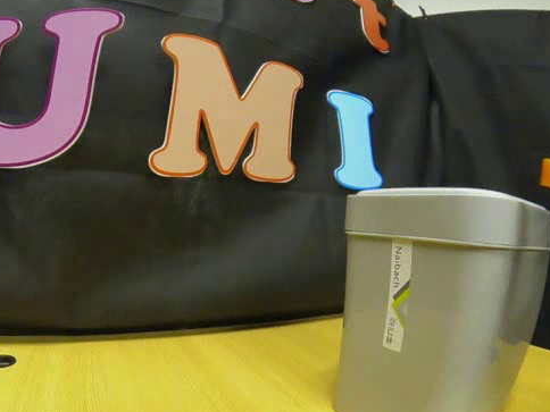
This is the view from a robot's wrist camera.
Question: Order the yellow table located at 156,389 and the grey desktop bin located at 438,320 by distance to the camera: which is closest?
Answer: The grey desktop bin is closer.

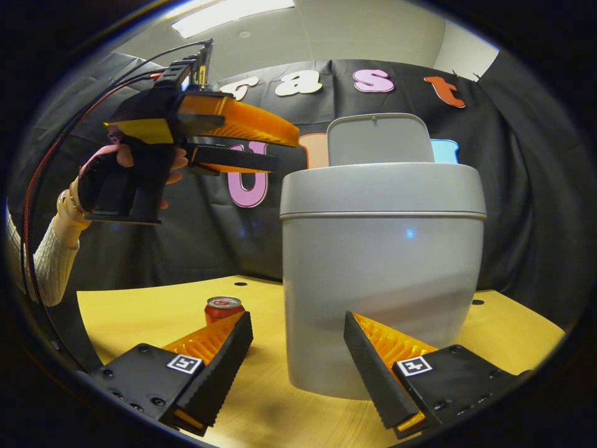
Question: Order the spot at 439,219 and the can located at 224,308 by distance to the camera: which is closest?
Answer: The spot at 439,219 is closer.

